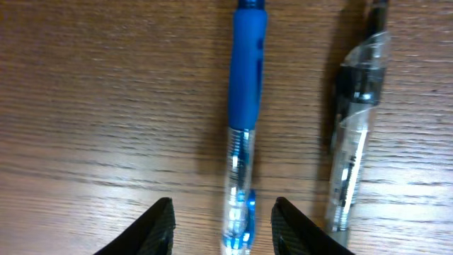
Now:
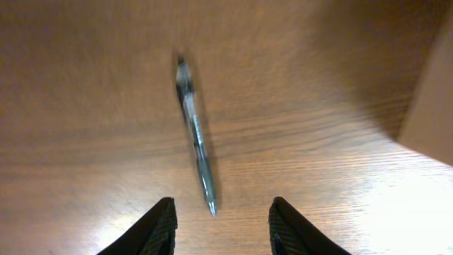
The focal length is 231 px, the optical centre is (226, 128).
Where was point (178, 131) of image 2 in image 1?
[301, 164]
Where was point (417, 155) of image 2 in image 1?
out of view
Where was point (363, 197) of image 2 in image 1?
out of view
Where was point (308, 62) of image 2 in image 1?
out of view
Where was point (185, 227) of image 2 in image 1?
out of view
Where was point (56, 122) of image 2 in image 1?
[53, 104]
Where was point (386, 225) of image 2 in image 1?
out of view
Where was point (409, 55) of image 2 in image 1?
out of view
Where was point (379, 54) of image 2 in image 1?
out of view
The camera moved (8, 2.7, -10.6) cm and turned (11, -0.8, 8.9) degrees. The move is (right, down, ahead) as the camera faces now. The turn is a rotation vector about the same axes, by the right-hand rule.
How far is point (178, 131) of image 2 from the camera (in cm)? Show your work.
Match in image 1: (301, 164)
Lens distortion: small
With the camera's turn undone = (301, 164) rotated by (-11, 0.8, -8.9) degrees = (317, 198)
Parallax in x = 317 − 178 = 139 px
Pixels from centre = 317 − 226 = 91 px
Depth = (focal length × move right − pixels from centre × move ahead) ÷ parallax = (231 × 8 − 91 × (-10.6)) ÷ 139 = (1848 − (-964.6)) ÷ 139 = 2812.6 ÷ 139 = 20.2 cm
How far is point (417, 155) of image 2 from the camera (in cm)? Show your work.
Match in image 1: out of view, so can't triangulate
Depth ≈ 19.1 cm
